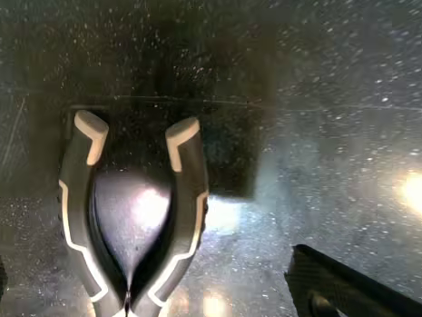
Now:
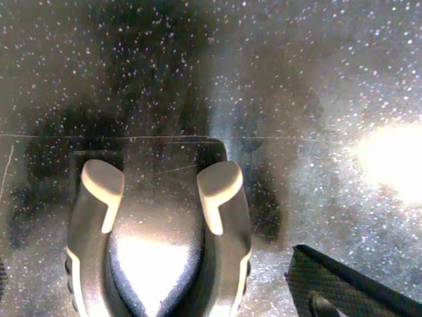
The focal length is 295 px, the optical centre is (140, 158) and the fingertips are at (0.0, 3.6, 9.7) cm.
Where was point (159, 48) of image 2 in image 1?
[138, 25]
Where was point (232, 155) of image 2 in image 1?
[195, 115]
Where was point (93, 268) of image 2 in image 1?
[78, 197]
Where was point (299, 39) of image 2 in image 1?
[245, 23]
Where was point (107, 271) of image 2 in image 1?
[91, 207]
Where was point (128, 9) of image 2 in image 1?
out of view
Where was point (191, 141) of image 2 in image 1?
[162, 101]
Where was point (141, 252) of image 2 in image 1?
[122, 197]
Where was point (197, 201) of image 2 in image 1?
[166, 151]
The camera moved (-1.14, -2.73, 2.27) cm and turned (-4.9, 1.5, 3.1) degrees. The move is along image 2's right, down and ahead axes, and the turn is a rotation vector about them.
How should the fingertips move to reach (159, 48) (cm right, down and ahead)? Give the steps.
In image 1: (138, 25)
Lens distortion: small
With the camera's turn undone = (138, 25) rotated by (4.9, -1.5, -3.1) degrees = (122, -6)
Disparity in y = -6 - 48 = -54 px
Pixels from centre = -6 - 158 = -164 px
Depth = (focal length * move down - pixels from centre * move ahead) / disparity = (295 * (-2.73) - (-164) * 2.27) / (-54) = (-805.35 - (-372.28)) / (-54) = -433.07 / (-54) = 8.0 cm
Right of the camera = (x - centre x) * depth / focal length = (159 - 140) * 8.0 / 295 = 0.5 cm
Down from the camera = (y - centre y) * depth / focal length = (48 - 158) * 8.0 / 295 = -3.0 cm
From the fingertips = (right, down, depth) - fingertips = (0.5, -3.0, 8.0) - (0.0, 3.6, 9.7) = (0.5, -6.6, -1.7) cm
Would closing now pinch that exact spot? no
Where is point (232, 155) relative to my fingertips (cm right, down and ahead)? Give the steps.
In image 1: (195, 115)
Lens distortion: small
With the camera's turn undone = (195, 115) rotated by (4.9, -1.5, -3.1) degrees = (185, 86)
Disparity in y = 86 - 155 = -69 px
Pixels from centre = 86 - 158 = -72 px
Depth = (focal length * move down - pixels from centre * move ahead) / disparity = (295 * (-2.73) - (-72) * 2.27) / (-69) = (-805.35 - (-163.44)) / (-69) = -641.91 / (-69) = 9.3 cm
Right of the camera = (x - centre x) * depth / focal length = (232 - 140) * 9.3 / 295 = 2.9 cm
Down from the camera = (y - centre y) * depth / focal length = (155 - 158) * 9.3 / 295 = -0.1 cm
From the fingertips = (right, down, depth) - fingertips = (2.9, -0.1, 9.3) - (0.0, 3.6, 9.7) = (2.9, -3.7, -0.4) cm
Would closing now pinch that exact spot? no
